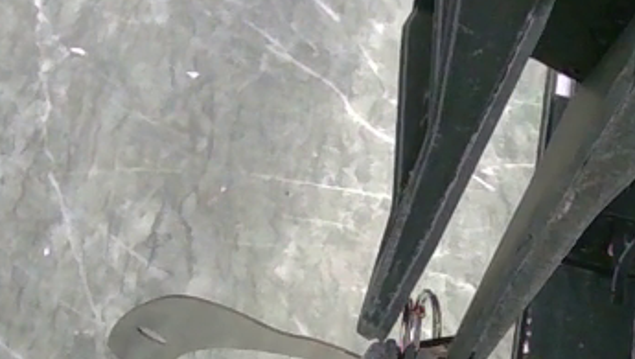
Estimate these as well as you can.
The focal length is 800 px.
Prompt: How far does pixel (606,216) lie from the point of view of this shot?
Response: 44.4 centimeters

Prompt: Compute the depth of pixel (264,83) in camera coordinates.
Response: 49.6 centimeters

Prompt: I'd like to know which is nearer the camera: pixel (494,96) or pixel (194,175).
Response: pixel (494,96)

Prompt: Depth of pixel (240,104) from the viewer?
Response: 48.8 centimeters

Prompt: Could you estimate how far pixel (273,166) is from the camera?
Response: 46.7 centimeters

